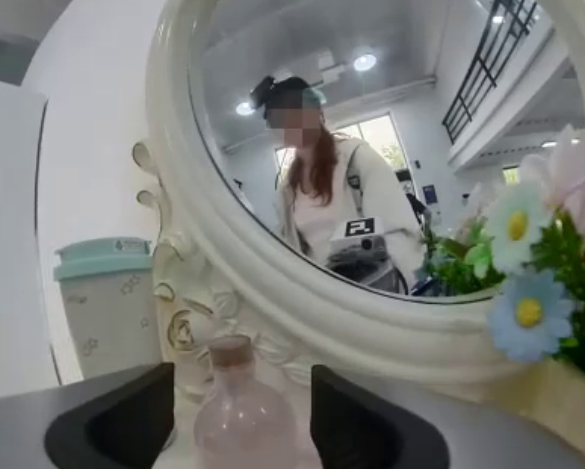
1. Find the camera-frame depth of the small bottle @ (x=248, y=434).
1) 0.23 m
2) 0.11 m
2)
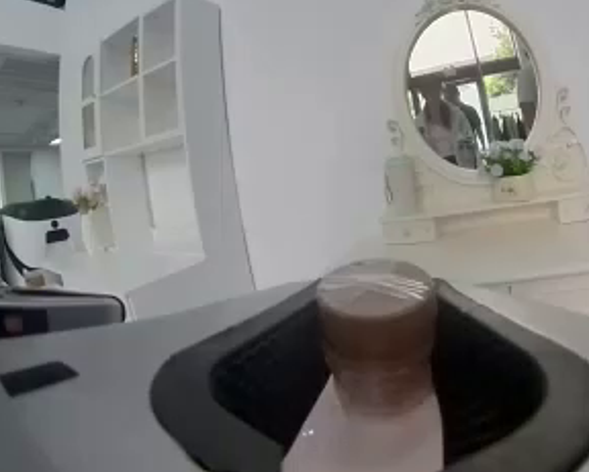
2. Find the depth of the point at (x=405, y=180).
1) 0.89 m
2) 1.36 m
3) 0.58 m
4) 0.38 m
1)
